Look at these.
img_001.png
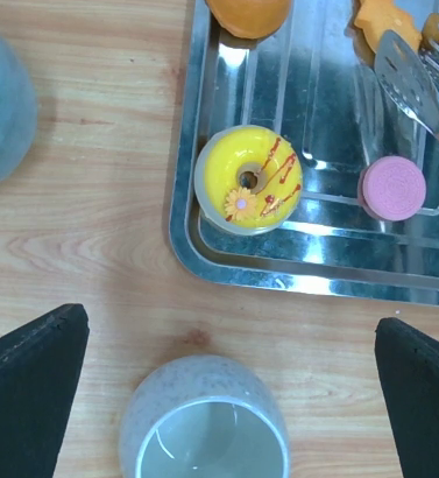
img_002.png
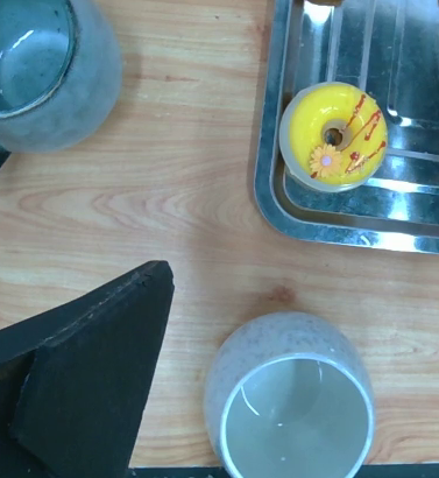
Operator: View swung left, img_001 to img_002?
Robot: Yes
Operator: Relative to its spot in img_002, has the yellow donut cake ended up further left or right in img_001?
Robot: Left
